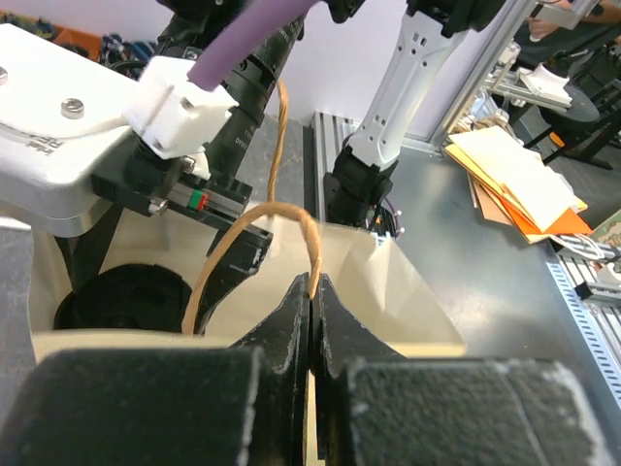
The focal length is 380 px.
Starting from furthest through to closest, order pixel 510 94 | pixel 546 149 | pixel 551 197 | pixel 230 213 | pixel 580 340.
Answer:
pixel 546 149, pixel 510 94, pixel 551 197, pixel 580 340, pixel 230 213

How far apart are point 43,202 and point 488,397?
10.5 cm

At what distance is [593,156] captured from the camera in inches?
109.30

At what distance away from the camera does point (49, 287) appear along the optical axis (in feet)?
0.68

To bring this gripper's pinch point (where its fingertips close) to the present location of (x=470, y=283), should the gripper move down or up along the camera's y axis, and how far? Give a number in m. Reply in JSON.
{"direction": "down", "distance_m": 0.066}

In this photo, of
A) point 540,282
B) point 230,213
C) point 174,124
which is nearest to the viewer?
point 174,124

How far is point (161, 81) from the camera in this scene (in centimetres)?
8.4

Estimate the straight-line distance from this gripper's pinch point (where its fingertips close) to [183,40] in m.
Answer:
0.12

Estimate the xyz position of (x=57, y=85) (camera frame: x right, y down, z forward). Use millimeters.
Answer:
(-67, -39, 98)

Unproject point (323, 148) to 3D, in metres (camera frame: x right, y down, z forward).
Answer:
(0.015, -0.176, 0.777)

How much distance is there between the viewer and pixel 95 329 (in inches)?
8.46

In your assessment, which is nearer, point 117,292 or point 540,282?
point 117,292

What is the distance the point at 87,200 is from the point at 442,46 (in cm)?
41.0

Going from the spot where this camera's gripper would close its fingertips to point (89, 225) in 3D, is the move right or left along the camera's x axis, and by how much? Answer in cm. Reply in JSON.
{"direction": "left", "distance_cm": 6.2}

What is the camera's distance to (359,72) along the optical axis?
79.7 cm

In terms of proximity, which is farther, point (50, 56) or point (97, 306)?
point (97, 306)

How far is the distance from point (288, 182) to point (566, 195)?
64.8cm

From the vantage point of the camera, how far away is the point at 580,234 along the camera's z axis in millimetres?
809

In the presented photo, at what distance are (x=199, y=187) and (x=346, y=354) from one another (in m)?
0.10

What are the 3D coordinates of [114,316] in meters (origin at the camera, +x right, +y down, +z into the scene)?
(-0.120, 0.049, 0.225)

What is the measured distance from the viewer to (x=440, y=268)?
25.66 inches

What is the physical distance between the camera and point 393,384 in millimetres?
32

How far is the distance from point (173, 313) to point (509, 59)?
107.6 cm

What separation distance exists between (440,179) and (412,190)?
9.7 centimetres

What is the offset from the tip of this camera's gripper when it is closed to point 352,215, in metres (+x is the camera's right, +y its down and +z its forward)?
(0.061, -0.050, 0.468)

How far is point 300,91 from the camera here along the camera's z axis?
819 mm

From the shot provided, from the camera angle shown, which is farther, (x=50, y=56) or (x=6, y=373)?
(x=6, y=373)
